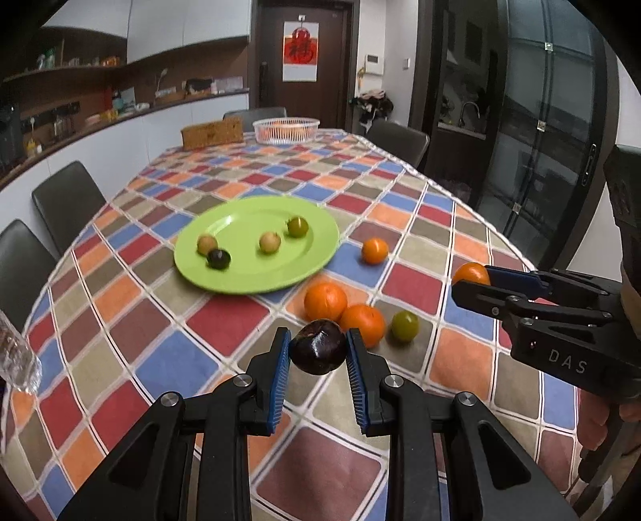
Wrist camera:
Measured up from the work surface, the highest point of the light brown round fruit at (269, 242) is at 2.8 centimeters.
